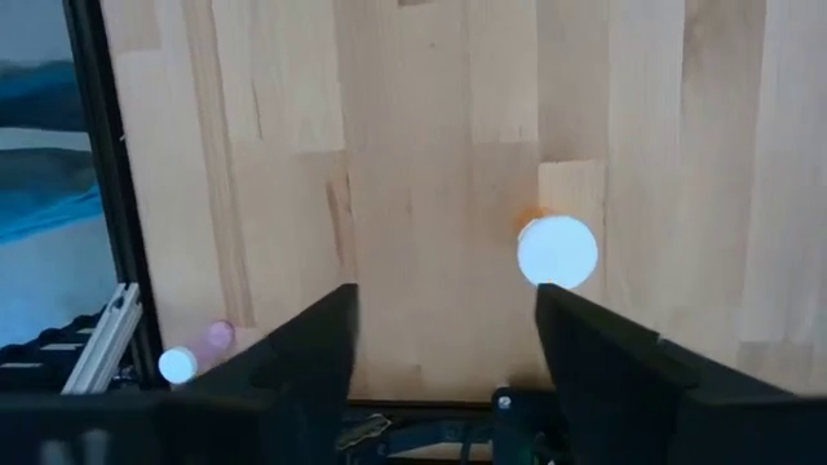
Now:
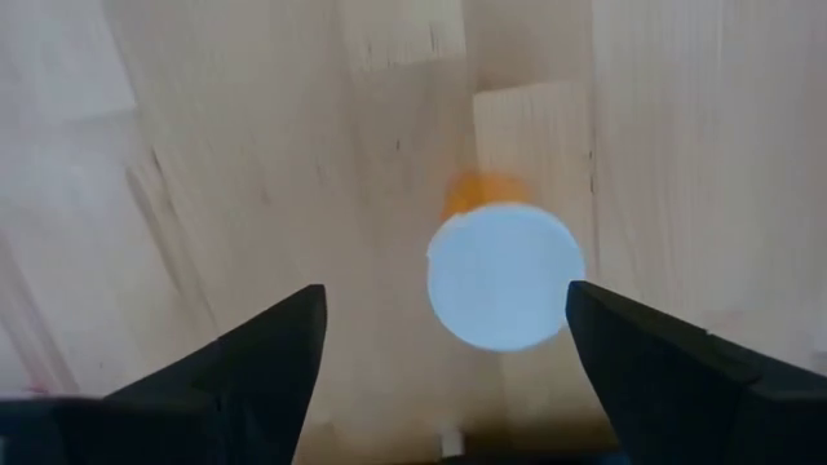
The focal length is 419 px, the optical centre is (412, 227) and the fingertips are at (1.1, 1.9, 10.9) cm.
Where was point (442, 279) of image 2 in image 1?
[528, 258]
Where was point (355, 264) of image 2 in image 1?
[454, 255]
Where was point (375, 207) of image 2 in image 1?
[473, 221]
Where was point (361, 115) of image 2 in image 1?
[474, 167]
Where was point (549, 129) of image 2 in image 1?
[581, 187]
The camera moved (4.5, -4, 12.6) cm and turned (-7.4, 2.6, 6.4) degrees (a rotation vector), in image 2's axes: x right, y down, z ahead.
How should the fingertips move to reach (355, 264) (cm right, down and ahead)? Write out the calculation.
Same point in image 1: (454, 255)
Lens distortion: small
With the camera's turn undone = (454, 255) rotated by (7.4, -2.6, -6.4) degrees = (435, 197)
Shift in x = 435 − 355 = 80 px
Pixels from centre = 435 − 412 = 23 px
Depth = (focal length × move right − pixels from centre × move ahead) ÷ shift = (419 × 4.5 − 23 × 12.6) ÷ 80 = (1885.5 − 289.8) ÷ 80 = 1595.7 ÷ 80 = 19.9 cm
Right of the camera = (x − centre x) × depth ÷ focal length = (355 − 412) × 19.9 ÷ 419 = -2.7 cm
Down from the camera = (y − centre y) × depth ÷ focal length = (264 − 227) × 19.9 ÷ 419 = 1.8 cm
From the fingertips = (right, down, depth) − fingertips = (-2.7, 1.8, 19.9) − (1.1, 1.9, 10.9) = (-3.8, -0.1, 9.0) cm
Between the fingers? no
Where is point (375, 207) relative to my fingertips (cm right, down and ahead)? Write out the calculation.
Same point in image 1: (473, 221)
Lens distortion: small
With the camera's turn undone = (473, 221) rotated by (7.4, -2.6, -6.4) degrees = (450, 161)
Shift in x = 450 − 375 = 75 px
Pixels from centre = 450 − 412 = 38 px
Depth = (focal length × move right − pixels from centre × move ahead) ÷ shift = (419 × 4.5 − 38 × 12.6) ÷ 75 = (1885.5 − 478.8) ÷ 75 = 1406.7 ÷ 75 = 18.8 cm
Right of the camera = (x − centre x) × depth ÷ focal length = (375 − 412) × 18.8 ÷ 419 = -1.7 cm
Down from the camera = (y − centre y) × depth ÷ focal length = (207 − 227) × 18.8 ÷ 419 = -0.9 cm
From the fingertips = (right, down, depth) − fingertips = (-1.7, -0.9, 18.8) − (1.1, 1.9, 10.9) = (-2.8, -2.8, 7.9) cm
Between the fingers? no
